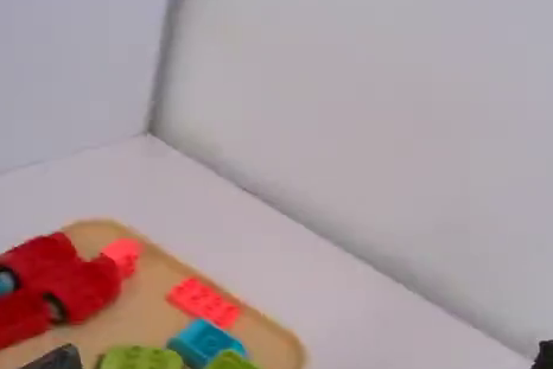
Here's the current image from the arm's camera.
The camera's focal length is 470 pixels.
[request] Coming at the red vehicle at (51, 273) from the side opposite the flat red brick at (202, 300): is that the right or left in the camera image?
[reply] left
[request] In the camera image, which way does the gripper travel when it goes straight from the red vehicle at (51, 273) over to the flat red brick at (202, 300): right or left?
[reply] right
